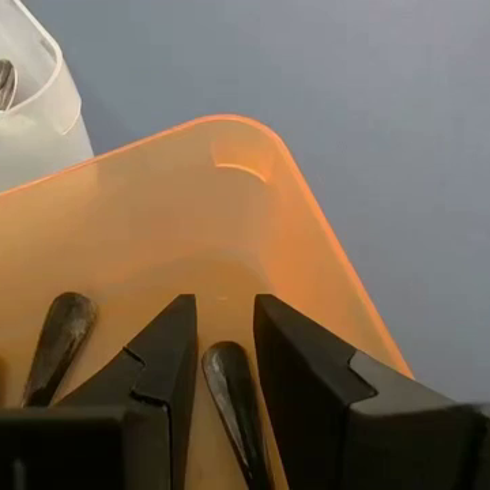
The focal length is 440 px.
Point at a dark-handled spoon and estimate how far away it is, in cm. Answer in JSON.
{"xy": [223, 361], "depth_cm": 14.3}
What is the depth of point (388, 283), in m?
0.16
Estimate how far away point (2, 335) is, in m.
0.16
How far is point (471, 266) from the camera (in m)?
0.16
